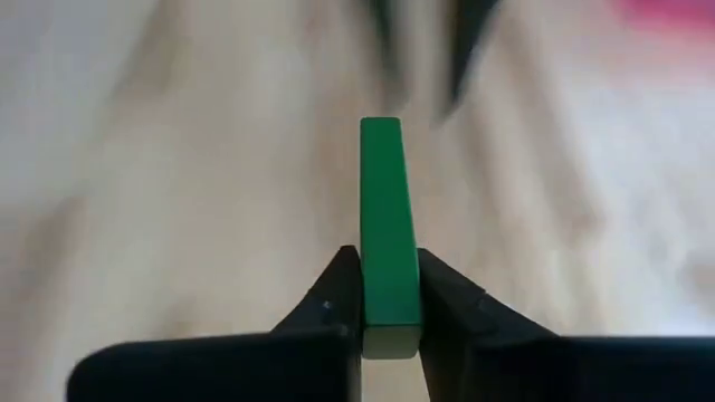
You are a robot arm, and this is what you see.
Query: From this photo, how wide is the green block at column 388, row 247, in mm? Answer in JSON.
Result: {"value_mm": 13}
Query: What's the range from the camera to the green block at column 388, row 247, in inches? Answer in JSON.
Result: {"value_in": 3.5}
